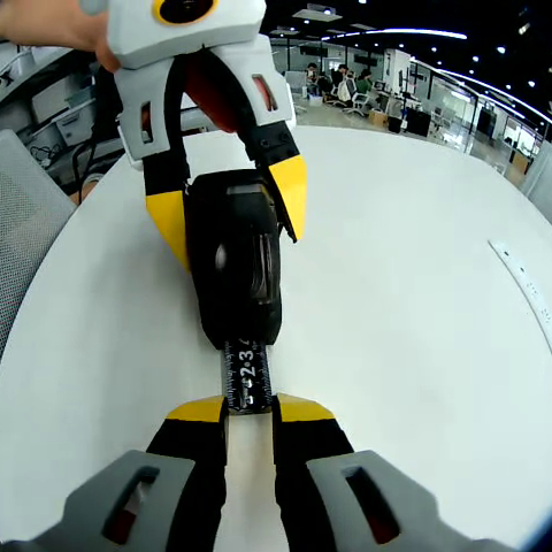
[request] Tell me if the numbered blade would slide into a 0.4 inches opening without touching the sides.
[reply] no
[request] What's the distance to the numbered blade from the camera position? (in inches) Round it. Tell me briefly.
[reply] 5 inches, roughly.
